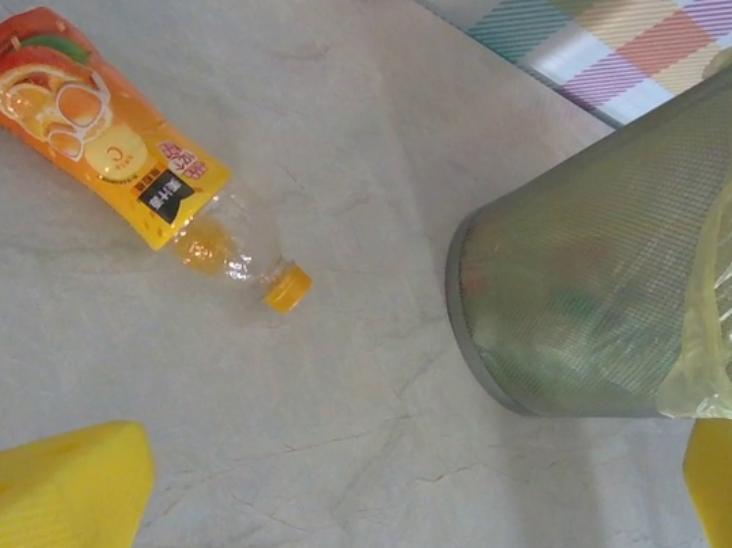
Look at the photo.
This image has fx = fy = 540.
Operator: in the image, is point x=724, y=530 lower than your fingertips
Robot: yes
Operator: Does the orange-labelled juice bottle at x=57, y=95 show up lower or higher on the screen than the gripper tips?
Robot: higher
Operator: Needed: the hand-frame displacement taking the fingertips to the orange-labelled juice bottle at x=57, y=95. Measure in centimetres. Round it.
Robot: left 18 centimeters, up 3 centimeters and forward 20 centimeters
